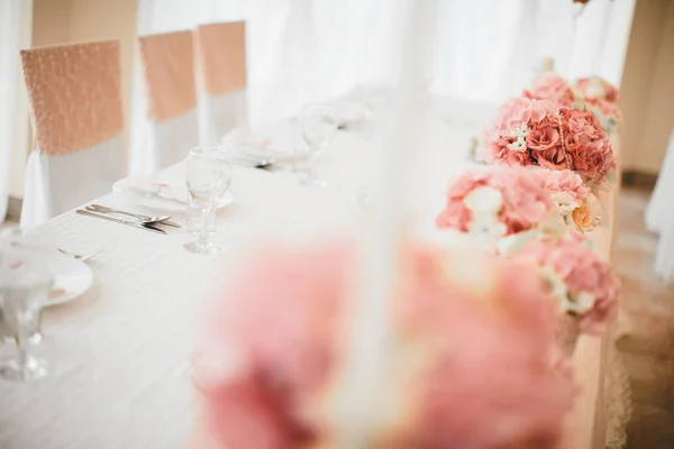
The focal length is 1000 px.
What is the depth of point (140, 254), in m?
1.793
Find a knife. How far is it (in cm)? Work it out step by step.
Pixel: (120, 221)
Endpoints: (75, 211), (165, 232)
Apparent size = sqrt((165 - 75)^2 + (232 - 211)^2) = 92 px
Actual size: about 17.6 cm
Distance from the camera = focal length * actual size / apparent size = 1000 * 17.6 / 92 = 191.3 cm
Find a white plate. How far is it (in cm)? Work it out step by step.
Pixel: (160, 199)
Endpoints: (112, 189), (230, 203)
Apparent size = sqrt((230 - 112)^2 + (203 - 189)^2) = 119 px
Actual size: about 23.9 cm
Distance from the camera = focal length * actual size / apparent size = 1000 * 23.9 / 119 = 200.8 cm
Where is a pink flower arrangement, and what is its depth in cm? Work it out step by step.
Pixel: (550, 139)
Endpoints: (495, 127), (612, 153)
Apparent size = sqrt((612 - 495)^2 + (153 - 127)^2) = 120 px
Actual size: about 24.0 cm
Distance from the camera = focal length * actual size / apparent size = 1000 * 24.0 / 120 = 200.0 cm
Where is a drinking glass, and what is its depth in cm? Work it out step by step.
Pixel: (206, 193)
Endpoints: (201, 253), (210, 147)
Apparent size = sqrt((210 - 201)^2 + (253 - 147)^2) = 106 px
Actual size: about 19.4 cm
Distance from the camera = focal length * actual size / apparent size = 1000 * 19.4 / 106 = 183.0 cm
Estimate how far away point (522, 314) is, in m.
1.096
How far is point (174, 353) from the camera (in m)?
1.528
